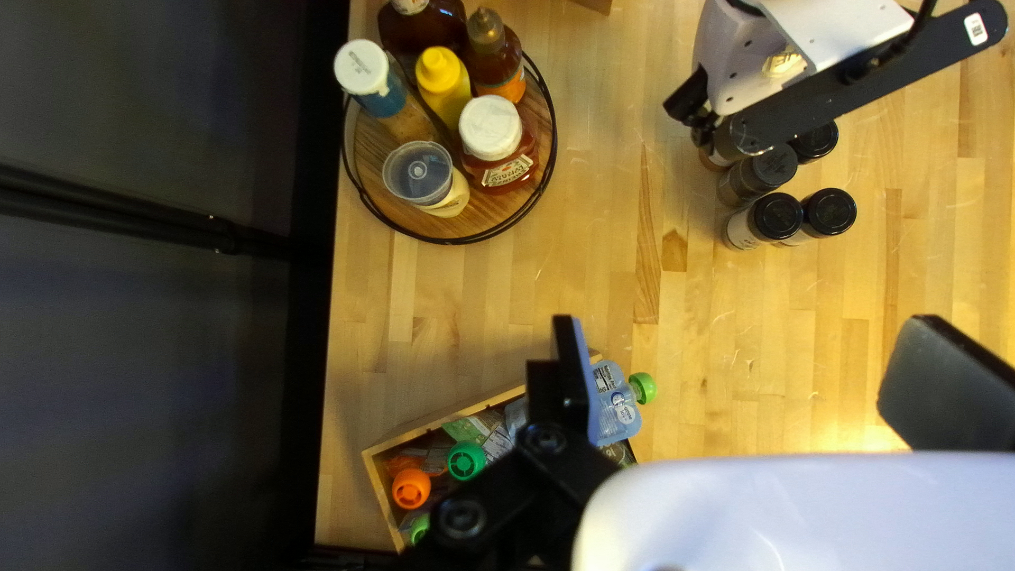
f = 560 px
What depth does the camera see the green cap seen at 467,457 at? around 49 cm
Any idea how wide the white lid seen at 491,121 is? around 5 cm
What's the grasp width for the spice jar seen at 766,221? around 4 cm
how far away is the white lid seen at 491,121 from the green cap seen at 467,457 around 29 cm
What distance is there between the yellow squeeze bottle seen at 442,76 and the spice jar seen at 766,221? around 32 cm
